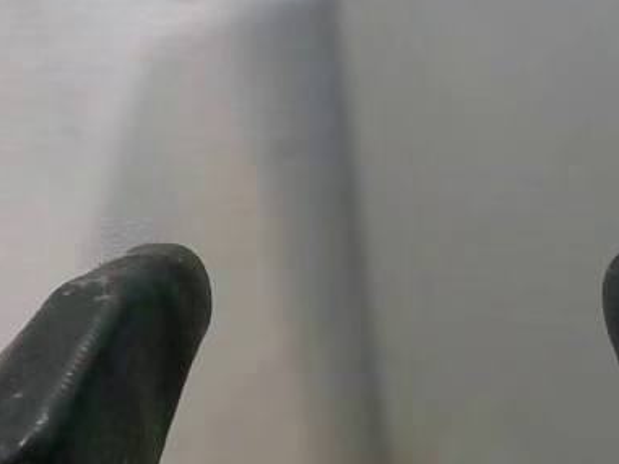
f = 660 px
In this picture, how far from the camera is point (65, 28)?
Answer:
about 41.0 cm
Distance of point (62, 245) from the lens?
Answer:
about 44.3 cm
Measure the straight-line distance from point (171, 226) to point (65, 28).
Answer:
about 15.3 cm
